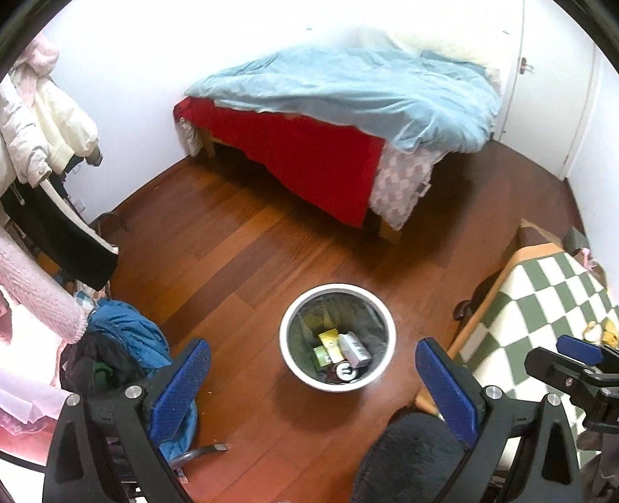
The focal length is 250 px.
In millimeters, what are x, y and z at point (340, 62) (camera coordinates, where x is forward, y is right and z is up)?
(1320, 204, 1279)

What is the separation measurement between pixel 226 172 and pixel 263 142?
0.491 m

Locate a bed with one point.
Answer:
[351,112]

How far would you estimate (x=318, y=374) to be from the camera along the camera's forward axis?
611mm

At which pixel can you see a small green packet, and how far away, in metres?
(320,356), 0.637 metres

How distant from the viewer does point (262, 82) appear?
87.5 cm

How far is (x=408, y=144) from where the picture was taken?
560 mm

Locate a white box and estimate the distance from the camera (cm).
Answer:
(353, 349), 59.7 cm

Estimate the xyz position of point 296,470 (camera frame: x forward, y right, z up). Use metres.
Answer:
(0.490, -0.038, -0.598)

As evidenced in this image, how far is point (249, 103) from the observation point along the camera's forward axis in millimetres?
937

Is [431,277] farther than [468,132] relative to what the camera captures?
Yes

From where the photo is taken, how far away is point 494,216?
1092mm

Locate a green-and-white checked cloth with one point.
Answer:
[554,300]

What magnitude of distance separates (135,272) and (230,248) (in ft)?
1.643

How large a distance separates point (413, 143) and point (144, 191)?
1.585m

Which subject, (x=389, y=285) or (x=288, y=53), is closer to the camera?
(x=389, y=285)

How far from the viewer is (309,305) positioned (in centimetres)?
57.1

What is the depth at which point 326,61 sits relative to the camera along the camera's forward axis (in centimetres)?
130.4

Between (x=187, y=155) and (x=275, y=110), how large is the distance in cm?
100.1

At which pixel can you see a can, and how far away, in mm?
(345, 372), 577 mm

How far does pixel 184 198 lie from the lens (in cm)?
128.4

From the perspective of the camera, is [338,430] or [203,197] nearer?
[338,430]

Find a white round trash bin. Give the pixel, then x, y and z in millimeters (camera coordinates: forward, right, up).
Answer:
(287, 349), at (478, -44, -197)
